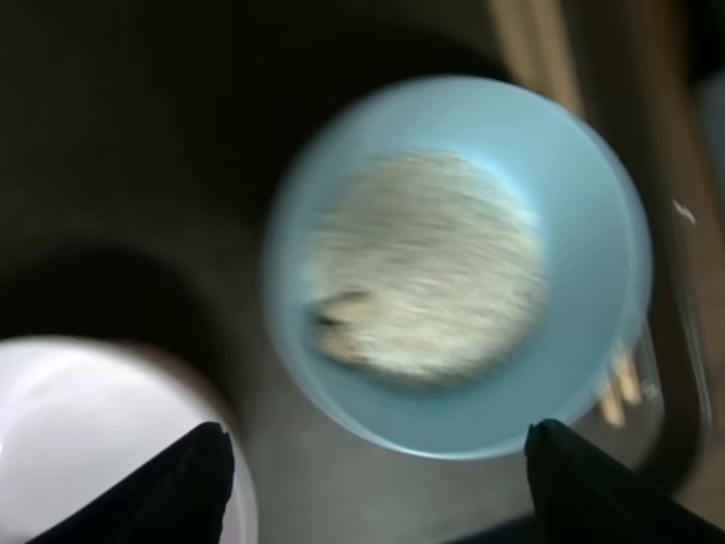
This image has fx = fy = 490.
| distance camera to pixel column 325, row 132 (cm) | 19 |
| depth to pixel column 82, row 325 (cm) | 19 |
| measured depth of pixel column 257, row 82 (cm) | 19 |
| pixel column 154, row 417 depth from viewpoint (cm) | 19 |
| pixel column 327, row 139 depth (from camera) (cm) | 19 |
